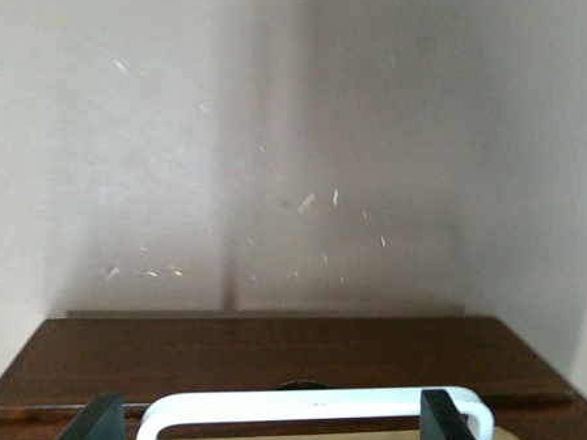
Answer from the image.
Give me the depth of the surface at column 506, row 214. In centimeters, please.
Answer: 38.1 centimetres
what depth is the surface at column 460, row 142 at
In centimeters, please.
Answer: 36.2 centimetres
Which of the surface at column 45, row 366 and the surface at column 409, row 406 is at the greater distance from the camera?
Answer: The surface at column 45, row 366
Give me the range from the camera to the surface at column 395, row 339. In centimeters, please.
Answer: 34.6 centimetres
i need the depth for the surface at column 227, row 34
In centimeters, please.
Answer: 32.4 centimetres
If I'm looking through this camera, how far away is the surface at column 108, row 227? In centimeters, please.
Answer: 34.7 centimetres
